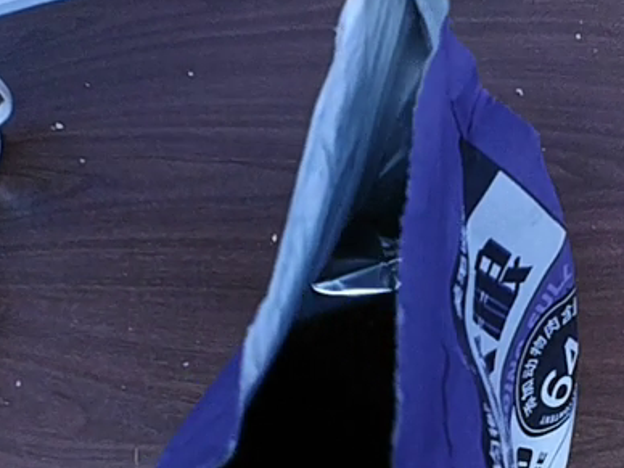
The distance between the camera and pixel (12,365) comes out to 41.0 centimeters.
For pixel (563,124) versus pixel (213,28), the deeper object is pixel (213,28).
Between pixel (563,124) and pixel (82,335), the distance is 41.4 centimeters.
Pixel (542,81) and pixel (137,309) sit about 36.9 centimeters from each other.
The range from the camera to pixel (82,335) is 40.6 centimeters.
The estimated depth of pixel (53,444) from the camera is 38.2 centimeters.
From the viewpoint of this photo, pixel (542,81) is 40.6 centimeters away.
Pixel (137,309) is at a depth of 40.4 centimeters.
